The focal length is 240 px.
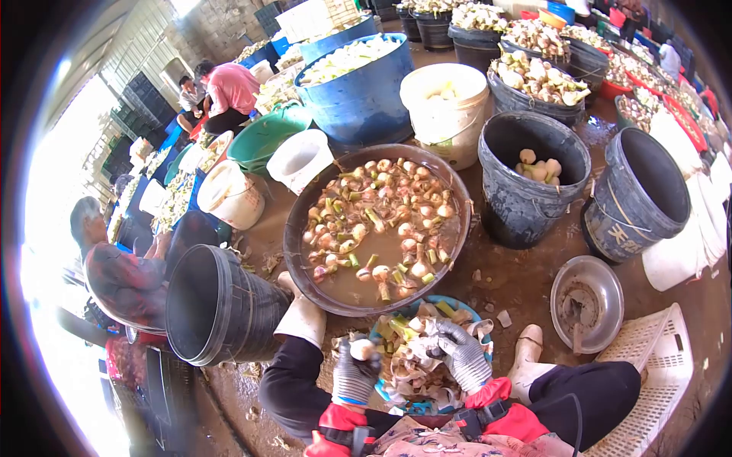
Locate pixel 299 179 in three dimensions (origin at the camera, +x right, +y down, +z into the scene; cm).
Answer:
(-34.0, -21.2, 84.5)

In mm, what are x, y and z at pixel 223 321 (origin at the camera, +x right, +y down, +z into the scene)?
(-400, 210, 444)

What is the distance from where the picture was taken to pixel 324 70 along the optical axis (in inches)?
35.02

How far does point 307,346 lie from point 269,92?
155.1 centimetres

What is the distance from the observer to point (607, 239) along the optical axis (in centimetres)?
53.7

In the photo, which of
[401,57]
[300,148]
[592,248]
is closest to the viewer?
[592,248]

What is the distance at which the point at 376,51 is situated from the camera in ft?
2.917

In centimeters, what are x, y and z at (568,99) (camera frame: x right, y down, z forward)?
(55.1, -41.6, 47.1)

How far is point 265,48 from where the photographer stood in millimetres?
2118

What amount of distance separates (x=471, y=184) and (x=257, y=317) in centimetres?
114.6

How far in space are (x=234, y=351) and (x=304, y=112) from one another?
1.368 metres

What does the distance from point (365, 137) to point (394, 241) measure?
23.32 inches

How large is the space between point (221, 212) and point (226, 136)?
0.983m

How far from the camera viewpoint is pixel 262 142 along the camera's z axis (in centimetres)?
129.5

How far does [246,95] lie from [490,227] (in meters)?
1.907

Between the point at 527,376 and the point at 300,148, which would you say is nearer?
the point at 527,376

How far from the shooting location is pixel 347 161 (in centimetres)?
88.2

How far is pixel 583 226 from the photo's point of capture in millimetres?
685

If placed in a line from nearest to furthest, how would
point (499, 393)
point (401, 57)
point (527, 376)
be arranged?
point (499, 393), point (527, 376), point (401, 57)

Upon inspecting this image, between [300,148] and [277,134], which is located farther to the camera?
[277,134]

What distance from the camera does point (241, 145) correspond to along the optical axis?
120.8cm

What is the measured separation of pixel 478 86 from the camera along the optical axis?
0.787m

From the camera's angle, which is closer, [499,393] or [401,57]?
[499,393]
